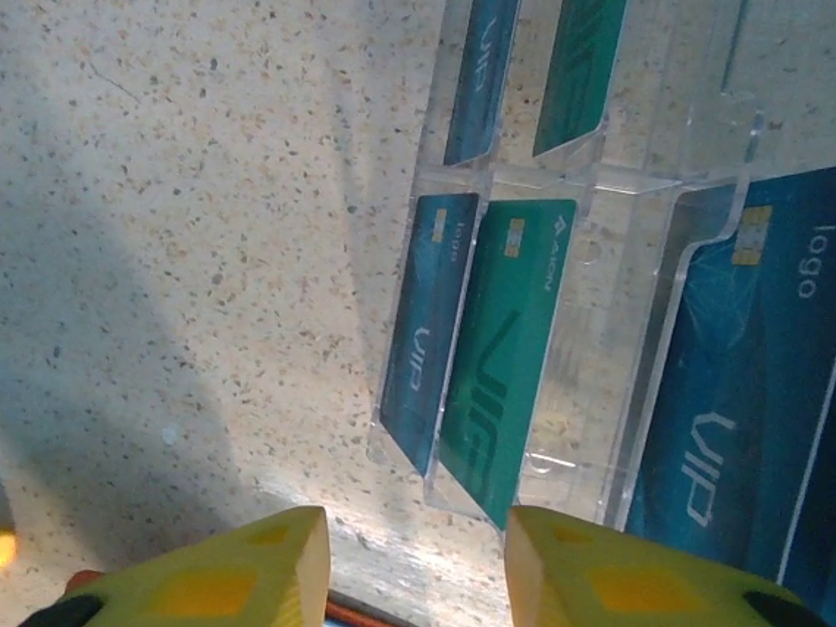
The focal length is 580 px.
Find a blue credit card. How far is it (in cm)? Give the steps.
Position in the image: (442, 223)
Endpoints: (404, 450), (449, 194)
Size in the image = sqrt((449 - 404)^2 + (450 - 194)^2) = 260 px
Physical size: about 8.6 cm
Depth = focal length * physical size / size in the image = 580 * 8.6 / 260 = 19.2 cm
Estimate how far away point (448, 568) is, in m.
0.23
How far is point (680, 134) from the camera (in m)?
0.19
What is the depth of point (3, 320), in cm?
25.6
